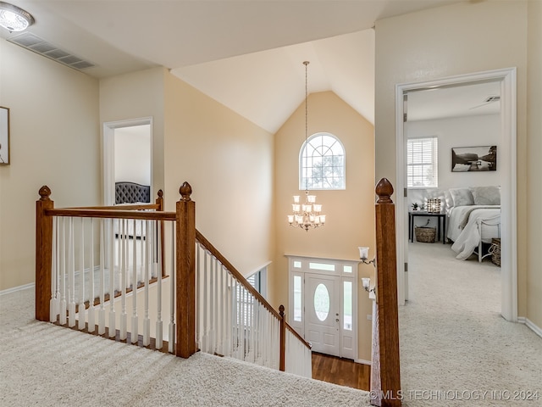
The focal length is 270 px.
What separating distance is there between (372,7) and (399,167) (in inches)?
54.4

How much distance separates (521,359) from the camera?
5.48ft

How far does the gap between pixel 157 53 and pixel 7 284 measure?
301cm

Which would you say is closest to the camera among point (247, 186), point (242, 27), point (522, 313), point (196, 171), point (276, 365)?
point (522, 313)

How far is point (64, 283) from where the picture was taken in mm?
2270

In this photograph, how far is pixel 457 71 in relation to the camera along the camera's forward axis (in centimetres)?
231

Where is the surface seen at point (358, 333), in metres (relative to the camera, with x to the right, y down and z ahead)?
(1.98, 2.94, 6.20)

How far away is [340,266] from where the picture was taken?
21.5 ft

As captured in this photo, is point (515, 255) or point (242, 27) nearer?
point (515, 255)

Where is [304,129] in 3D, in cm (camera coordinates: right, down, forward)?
(84, -186, 689)

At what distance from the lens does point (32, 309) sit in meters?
2.53

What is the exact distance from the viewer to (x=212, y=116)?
14.9 feet

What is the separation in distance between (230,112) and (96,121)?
2.18 m

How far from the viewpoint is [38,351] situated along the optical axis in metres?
1.86

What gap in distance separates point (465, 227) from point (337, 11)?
3423 mm

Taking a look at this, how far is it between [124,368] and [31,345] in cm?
82

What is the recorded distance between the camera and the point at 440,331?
2.04 meters

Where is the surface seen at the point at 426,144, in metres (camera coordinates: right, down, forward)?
(3.13, -1.18, 5.53)

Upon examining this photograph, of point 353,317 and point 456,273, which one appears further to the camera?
point 353,317

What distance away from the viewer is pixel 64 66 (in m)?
3.46

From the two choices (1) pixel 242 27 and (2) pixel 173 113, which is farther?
(2) pixel 173 113

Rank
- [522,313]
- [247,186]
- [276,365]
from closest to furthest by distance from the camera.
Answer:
[522,313], [276,365], [247,186]

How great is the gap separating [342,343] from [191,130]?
5625mm
